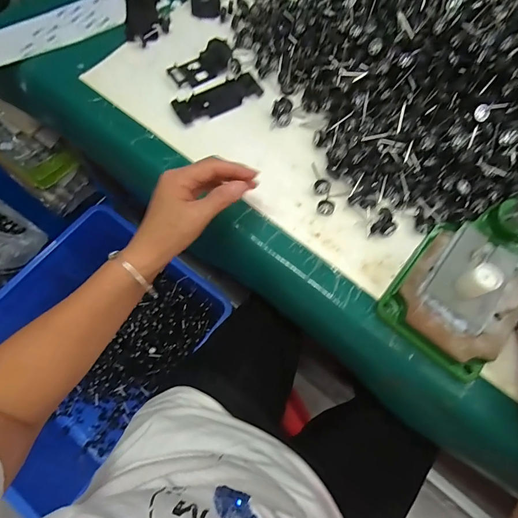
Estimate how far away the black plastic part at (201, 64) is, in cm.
47.7
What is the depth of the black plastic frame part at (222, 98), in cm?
46.1
